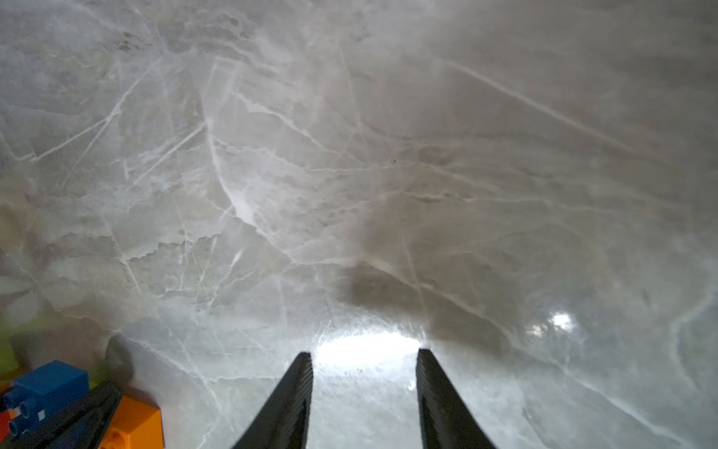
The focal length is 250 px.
Only counting the approach direction, the orange brick at (135, 424) is forward of the fingertip plane by 2.6 centimeters.
Looking through the wrist camera, the vertical separation between the gripper's forward line and the orange brick at (135, 424) is 9.1 centimeters down.
Measured sideways from the fingers, the position of the orange brick at (135, 424) is 14.2 centimeters to the left.
